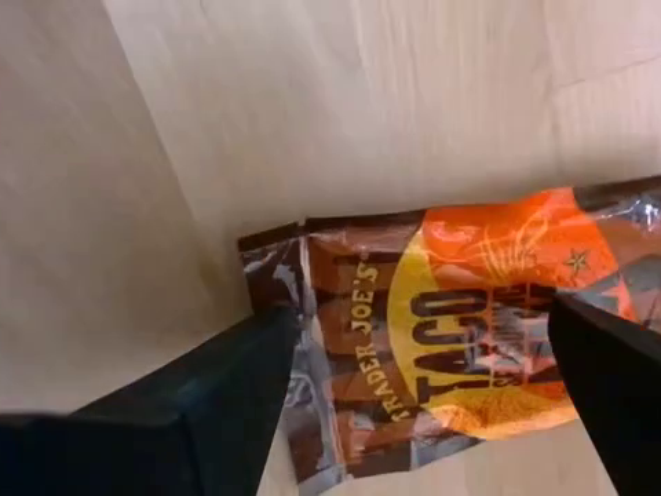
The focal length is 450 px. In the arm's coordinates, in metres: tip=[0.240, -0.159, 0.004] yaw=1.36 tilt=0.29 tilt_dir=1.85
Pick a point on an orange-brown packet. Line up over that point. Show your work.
Orange-brown packet: pixel (514, 317)
Where the gripper would land: (409, 313)
Offset right in the image ≈ 0.028 m
Offset up in the image ≈ -0.002 m
Image right, in the arm's axes = (cos(yaw), sin(yaw)) = (cos(1.36), sin(1.36)) = (0.209, 0.978)
Image up, in the arm's axes = (-sin(yaw), cos(yaw)) = (-0.978, 0.209)
Move = offset right * image right + offset up * image up = 0.028 * (0.209, 0.978) + (-0.002) * (-0.978, 0.209) = (0.008, 0.027) m
Target = tip + move = (0.240, -0.159) + (0.008, 0.027) = (0.248, -0.132) m
Length of the move = sqrt(0.008^2 + 0.027^2) = 0.028 m
Lined up before the move (within 0.02 m)? 0.028 >= 0.02, so no
